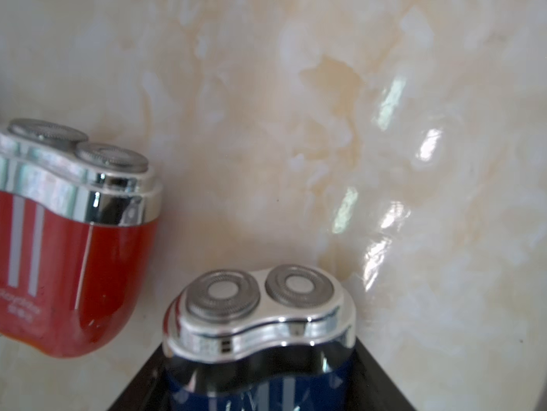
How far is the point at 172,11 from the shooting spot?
8.8 cm

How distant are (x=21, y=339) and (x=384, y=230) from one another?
0.127 m

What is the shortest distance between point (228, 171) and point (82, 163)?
45 mm

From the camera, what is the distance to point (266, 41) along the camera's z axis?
87 mm

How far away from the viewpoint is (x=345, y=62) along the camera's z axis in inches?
3.43

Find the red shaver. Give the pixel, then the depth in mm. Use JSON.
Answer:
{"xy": [60, 247], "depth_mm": 72}

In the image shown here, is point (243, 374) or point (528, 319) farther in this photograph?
point (528, 319)

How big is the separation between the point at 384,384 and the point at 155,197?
8.0 cm

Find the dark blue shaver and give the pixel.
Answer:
(257,396)

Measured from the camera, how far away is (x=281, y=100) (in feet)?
0.297

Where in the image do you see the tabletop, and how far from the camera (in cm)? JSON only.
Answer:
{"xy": [377, 135], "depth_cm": 9.1}

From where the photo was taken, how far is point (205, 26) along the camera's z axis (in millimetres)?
88

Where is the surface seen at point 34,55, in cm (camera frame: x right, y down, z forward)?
(-9.1, -5.3, 9.3)

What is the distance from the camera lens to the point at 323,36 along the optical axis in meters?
0.086

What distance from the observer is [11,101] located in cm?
9.7

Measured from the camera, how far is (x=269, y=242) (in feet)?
0.330

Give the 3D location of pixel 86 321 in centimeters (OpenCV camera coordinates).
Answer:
(-6.0, 3.5, 8.2)

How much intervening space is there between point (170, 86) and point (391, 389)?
10.8 centimetres

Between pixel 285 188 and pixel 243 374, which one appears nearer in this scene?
pixel 243 374
